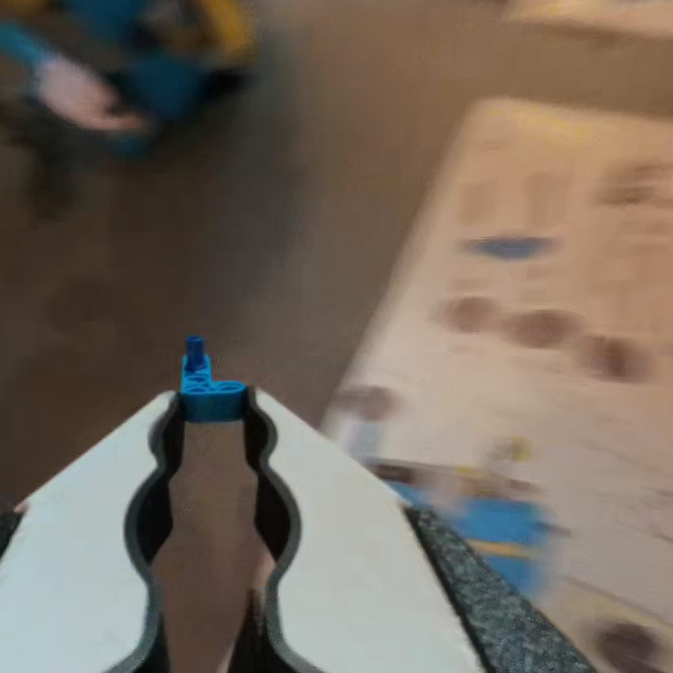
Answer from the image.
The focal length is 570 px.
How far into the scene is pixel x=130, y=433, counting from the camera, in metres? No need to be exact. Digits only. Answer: 0.11
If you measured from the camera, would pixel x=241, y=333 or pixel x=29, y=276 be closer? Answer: pixel x=241, y=333
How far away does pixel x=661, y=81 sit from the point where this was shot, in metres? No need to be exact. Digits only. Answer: 0.20
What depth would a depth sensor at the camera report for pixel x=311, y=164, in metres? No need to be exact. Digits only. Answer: 0.22
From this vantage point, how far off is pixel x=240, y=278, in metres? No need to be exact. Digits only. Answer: 0.22
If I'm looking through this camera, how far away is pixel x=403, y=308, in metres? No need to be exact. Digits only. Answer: 0.20
